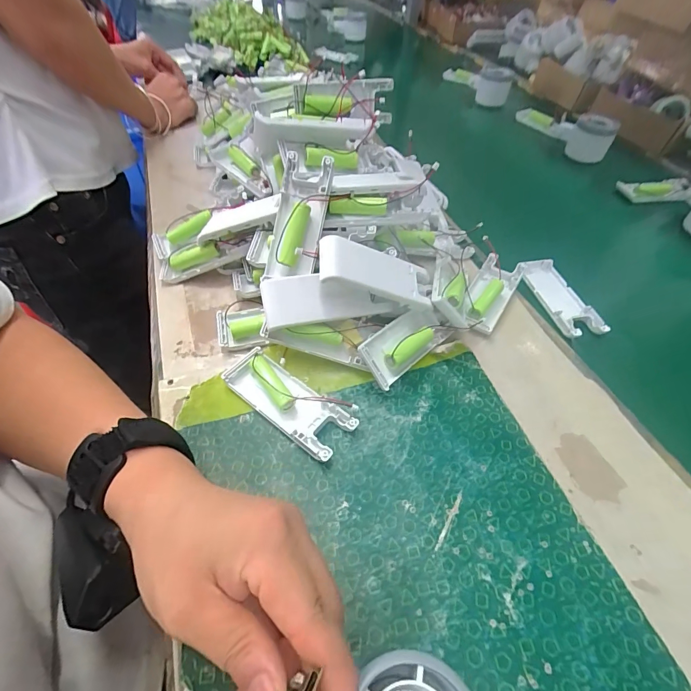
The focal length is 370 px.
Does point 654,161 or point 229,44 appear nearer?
point 654,161

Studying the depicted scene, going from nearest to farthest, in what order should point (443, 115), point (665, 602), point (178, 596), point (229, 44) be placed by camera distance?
1. point (178, 596)
2. point (665, 602)
3. point (229, 44)
4. point (443, 115)

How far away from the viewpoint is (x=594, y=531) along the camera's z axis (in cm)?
23.4

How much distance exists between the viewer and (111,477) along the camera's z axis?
18.8cm

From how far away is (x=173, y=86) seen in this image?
61.6 cm

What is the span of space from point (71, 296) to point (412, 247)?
433 millimetres

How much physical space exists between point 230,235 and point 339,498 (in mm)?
244

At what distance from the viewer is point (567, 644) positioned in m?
0.199

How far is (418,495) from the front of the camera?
0.810 feet

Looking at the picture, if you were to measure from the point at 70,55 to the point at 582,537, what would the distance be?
645 mm

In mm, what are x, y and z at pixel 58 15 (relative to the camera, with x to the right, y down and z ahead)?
(-284, -326, 369)

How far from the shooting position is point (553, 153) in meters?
0.652

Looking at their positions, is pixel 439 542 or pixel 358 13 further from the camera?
pixel 358 13

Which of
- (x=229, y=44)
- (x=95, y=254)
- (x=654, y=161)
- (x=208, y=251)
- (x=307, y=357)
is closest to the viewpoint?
(x=307, y=357)

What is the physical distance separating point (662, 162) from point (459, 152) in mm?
459

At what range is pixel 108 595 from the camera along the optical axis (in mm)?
188

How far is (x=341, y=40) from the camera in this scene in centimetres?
105.6

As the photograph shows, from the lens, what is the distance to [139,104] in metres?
0.515

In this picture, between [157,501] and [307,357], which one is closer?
[157,501]

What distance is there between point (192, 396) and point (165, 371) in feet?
0.119

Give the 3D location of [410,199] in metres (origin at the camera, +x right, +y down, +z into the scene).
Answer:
(0.058, -0.129, 0.331)

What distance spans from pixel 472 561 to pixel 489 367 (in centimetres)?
14.8

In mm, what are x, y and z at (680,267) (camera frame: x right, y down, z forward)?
(460, -107, 514)
